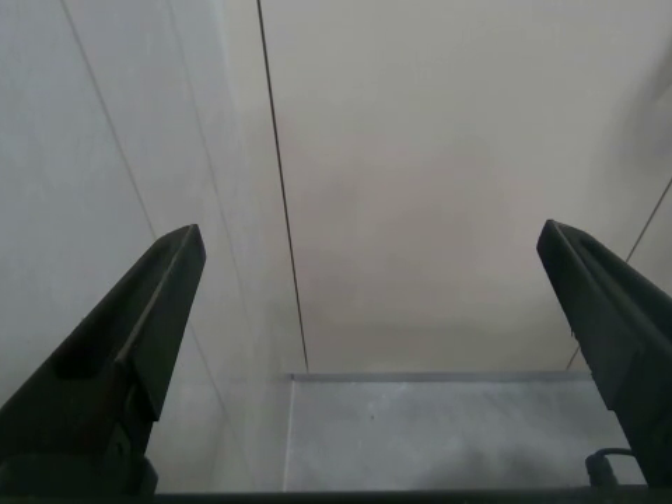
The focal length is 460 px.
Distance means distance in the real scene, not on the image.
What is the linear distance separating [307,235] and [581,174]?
10.97 inches

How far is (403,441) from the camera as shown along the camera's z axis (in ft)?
2.302

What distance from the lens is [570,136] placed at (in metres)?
0.405

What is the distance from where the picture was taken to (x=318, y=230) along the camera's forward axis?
0.485m

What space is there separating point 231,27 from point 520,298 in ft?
1.424

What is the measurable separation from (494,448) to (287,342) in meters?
0.369

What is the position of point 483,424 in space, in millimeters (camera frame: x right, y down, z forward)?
(237, 277, 720)

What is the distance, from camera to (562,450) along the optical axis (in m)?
0.689

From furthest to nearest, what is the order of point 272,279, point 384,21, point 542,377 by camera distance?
point 542,377
point 272,279
point 384,21

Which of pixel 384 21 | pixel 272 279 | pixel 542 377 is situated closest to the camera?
pixel 384 21

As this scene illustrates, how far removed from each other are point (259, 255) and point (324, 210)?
0.087m

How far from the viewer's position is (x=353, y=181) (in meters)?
0.444

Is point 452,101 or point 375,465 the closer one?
point 452,101

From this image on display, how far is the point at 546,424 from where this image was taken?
28.18 inches

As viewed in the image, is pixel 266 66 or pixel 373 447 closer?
pixel 266 66

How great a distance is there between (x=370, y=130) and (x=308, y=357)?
354 mm

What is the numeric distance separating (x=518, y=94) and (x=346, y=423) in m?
0.547

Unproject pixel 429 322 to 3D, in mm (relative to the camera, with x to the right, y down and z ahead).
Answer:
(120, 91, 586)

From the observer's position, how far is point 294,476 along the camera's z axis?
2.180 feet

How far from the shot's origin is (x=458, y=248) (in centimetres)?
49.8

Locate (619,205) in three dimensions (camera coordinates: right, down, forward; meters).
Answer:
(0.286, -0.048, 0.453)

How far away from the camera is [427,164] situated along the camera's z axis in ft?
1.409

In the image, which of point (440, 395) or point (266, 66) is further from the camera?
point (440, 395)
